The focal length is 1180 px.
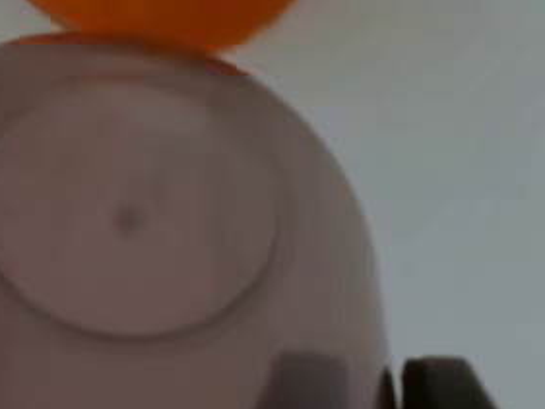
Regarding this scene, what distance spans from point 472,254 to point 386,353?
0.03m

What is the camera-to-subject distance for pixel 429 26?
10.42 inches

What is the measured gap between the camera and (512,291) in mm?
287

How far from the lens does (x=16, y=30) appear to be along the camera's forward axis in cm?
28.2

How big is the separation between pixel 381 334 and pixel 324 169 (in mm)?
45

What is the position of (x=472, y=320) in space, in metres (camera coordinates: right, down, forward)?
(0.049, 0.028, 0.291)

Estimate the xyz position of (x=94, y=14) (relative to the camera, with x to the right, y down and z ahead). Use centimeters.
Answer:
(-3.3, -3.5, 21.8)

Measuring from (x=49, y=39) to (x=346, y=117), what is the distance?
0.07m

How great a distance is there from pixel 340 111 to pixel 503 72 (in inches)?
1.54

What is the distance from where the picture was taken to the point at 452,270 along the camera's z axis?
0.29 m

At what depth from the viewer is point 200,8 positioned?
0.705ft

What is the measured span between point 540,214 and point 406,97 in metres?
0.04

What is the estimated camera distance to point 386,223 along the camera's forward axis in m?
0.28

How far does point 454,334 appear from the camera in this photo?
0.963ft

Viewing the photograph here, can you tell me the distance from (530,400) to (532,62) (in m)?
0.09

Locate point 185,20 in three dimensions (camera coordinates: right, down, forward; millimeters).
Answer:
(-16, -34, 216)

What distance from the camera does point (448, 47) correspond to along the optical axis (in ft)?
0.87

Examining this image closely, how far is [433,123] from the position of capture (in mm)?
274
